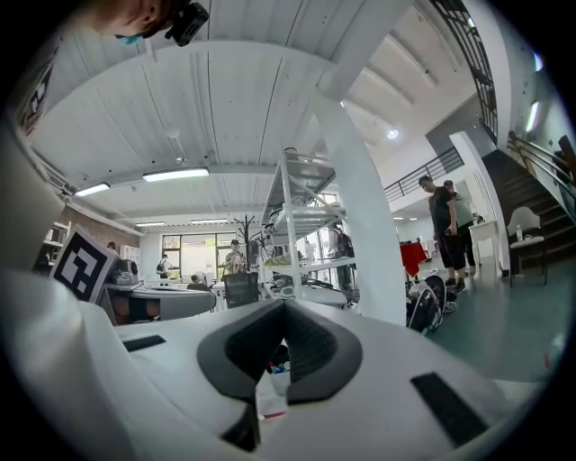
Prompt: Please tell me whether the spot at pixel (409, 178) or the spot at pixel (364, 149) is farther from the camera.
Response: spot at pixel (409, 178)

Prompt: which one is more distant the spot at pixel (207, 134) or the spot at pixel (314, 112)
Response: spot at pixel (207, 134)

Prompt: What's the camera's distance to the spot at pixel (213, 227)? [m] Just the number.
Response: 4.29

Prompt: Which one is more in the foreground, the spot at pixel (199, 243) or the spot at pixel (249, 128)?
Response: spot at pixel (249, 128)

